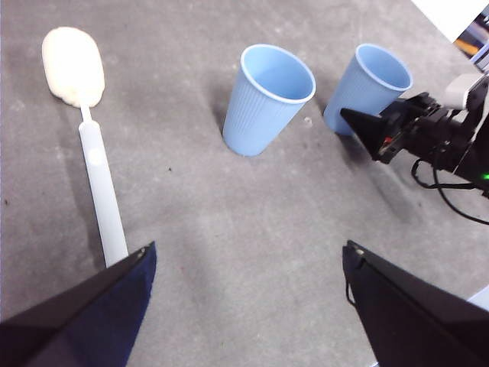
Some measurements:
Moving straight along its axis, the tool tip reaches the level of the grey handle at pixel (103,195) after 17 centimeters.
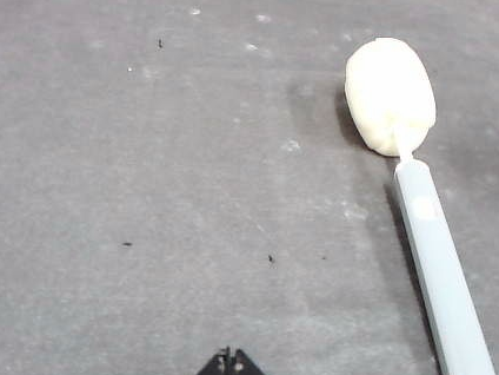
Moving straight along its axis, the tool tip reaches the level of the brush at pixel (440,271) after 11 centimeters.
